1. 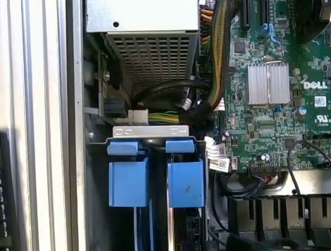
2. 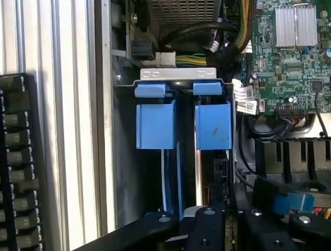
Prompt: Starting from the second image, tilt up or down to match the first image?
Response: up

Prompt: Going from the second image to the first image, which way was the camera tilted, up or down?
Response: up

